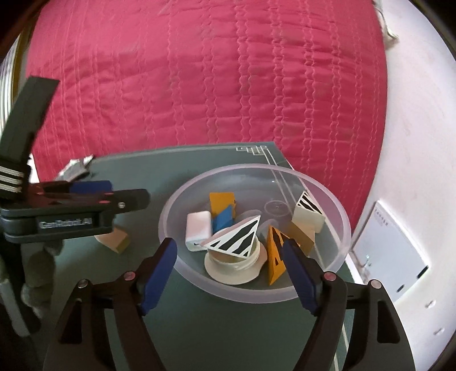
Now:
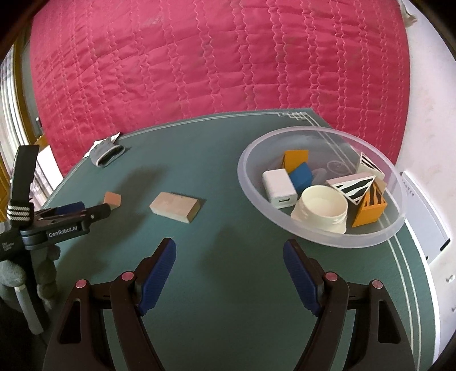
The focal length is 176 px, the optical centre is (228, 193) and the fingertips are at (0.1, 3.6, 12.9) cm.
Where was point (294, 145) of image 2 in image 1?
[231, 184]
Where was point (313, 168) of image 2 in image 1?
[245, 209]
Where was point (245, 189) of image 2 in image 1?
[160, 231]
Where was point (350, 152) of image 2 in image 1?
[296, 191]
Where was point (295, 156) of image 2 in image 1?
[219, 199]
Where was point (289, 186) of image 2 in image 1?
[204, 230]
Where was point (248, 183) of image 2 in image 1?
[163, 226]
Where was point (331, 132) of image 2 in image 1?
[277, 169]
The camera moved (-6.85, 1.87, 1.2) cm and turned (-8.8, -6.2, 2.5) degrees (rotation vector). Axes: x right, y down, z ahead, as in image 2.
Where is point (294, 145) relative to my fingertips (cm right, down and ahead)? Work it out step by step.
Match in image 1: (231, 184)
Lens distortion: too large to triangulate
Depth by eye ≈ 26.1 cm
Right of the camera ≈ 10.5 cm
Down from the camera ≈ -7.7 cm
From the fingertips = (right, down, depth) − fingertips = (10.5, -7.7, 26.1) − (0.1, 3.6, 12.9) = (10.4, -11.3, 13.2) cm
Is that point where the fingertips would close? no
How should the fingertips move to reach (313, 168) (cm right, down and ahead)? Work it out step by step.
Match in image 1: (245, 209)
Lens distortion: too large to triangulate
Depth by eye ≈ 22.9 cm
Right of the camera ≈ 12.1 cm
Down from the camera ≈ -3.5 cm
From the fingertips = (right, down, depth) − fingertips = (12.1, -3.5, 22.9) − (0.1, 3.6, 12.9) = (12.0, -7.1, 10.0) cm
Is that point where the fingertips would close? no
